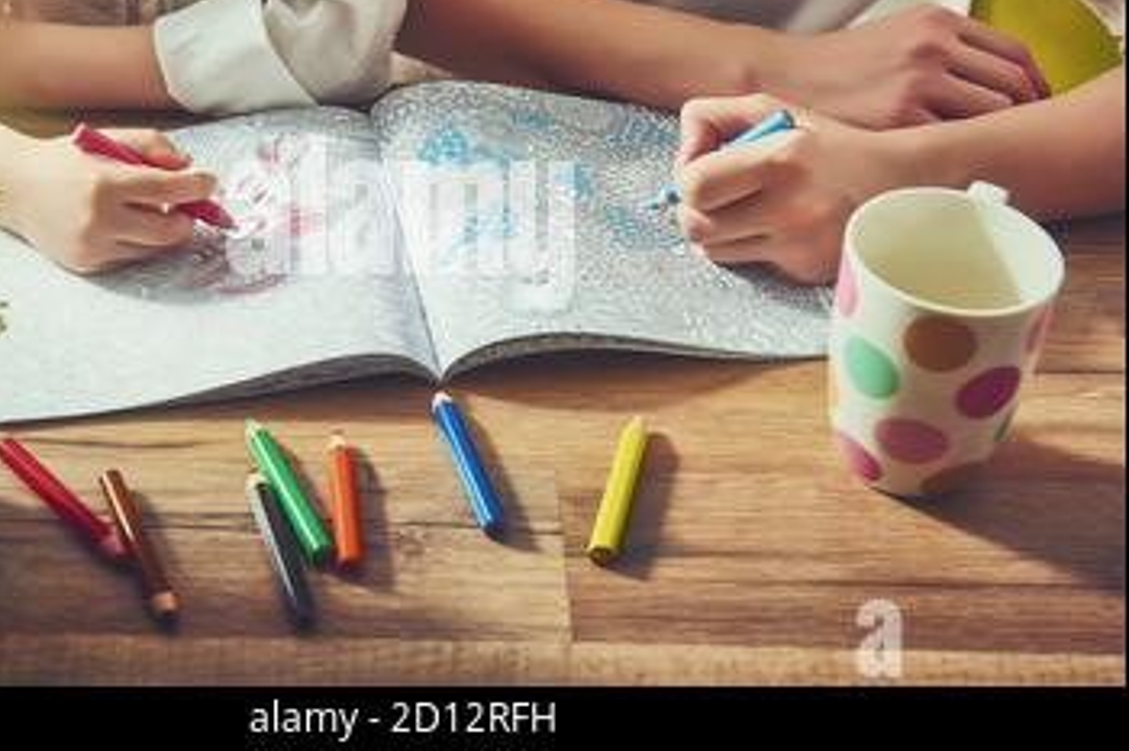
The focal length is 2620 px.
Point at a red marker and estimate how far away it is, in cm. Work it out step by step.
Pixel: (133, 156)
Edge pixels: (75, 127), (233, 227)
Size in the image = √((233 - 75)² + (227 - 127)²) = 187 px
Actual size ≈ 8.9 cm
Distance = focal length × actual size / size in the image = 2620 × 8.9 / 187 = 124.7 cm
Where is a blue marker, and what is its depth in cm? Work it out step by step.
Pixel: (737, 143)
Edge pixels: (649, 207), (788, 114)
Size in the image = √((788 - 649)² + (207 - 114)²) = 167 px
Actual size ≈ 7.9 cm
Distance = focal length × actual size / size in the image = 2620 × 7.9 / 167 = 123.9 cm
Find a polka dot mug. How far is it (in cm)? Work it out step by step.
Pixel: (937, 333)
Edge pixels: (895, 494), (979, 185)
Size in the image = √((979 - 895)² + (494 - 185)²) = 320 px
Actual size ≈ 13.2 cm
Distance = focal length × actual size / size in the image = 2620 × 13.2 / 320 = 108.1 cm
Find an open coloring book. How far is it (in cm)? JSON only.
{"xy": [388, 259], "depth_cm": 120.5}
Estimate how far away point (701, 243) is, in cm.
122.1
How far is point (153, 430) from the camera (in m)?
1.128
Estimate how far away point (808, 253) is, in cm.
120.7
